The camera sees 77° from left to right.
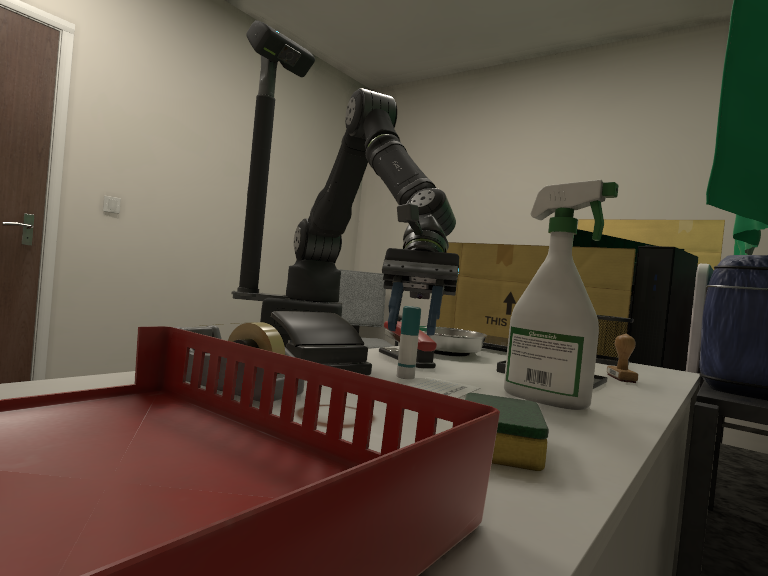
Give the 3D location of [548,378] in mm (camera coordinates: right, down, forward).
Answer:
(194, 107, 572)

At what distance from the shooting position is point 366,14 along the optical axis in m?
3.098

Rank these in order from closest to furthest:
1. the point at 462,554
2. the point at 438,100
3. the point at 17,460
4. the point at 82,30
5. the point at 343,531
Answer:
the point at 343,531
the point at 462,554
the point at 17,460
the point at 82,30
the point at 438,100

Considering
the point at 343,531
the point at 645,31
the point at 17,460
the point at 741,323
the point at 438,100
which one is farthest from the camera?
the point at 438,100

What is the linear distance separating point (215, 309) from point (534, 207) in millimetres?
2947

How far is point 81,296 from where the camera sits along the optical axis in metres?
2.574

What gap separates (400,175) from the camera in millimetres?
882

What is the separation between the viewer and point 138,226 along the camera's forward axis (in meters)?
2.782

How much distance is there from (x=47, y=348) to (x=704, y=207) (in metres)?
3.655

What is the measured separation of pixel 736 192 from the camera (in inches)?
26.47

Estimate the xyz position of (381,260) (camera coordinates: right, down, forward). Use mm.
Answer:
(-21, -236, 4173)

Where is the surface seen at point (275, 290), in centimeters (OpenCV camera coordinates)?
(-81.3, 1.9, 364.1)

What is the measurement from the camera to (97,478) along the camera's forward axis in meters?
0.272

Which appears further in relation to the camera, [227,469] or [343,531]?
[227,469]

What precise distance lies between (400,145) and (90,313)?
2.345 metres

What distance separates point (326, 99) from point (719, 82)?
104.31 inches

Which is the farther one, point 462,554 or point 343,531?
point 462,554

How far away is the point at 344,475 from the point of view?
16.1 centimetres

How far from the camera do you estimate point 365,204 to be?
4.304 metres

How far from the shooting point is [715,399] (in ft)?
2.403

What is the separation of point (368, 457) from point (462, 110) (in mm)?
3813

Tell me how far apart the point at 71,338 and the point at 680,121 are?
11.987 feet
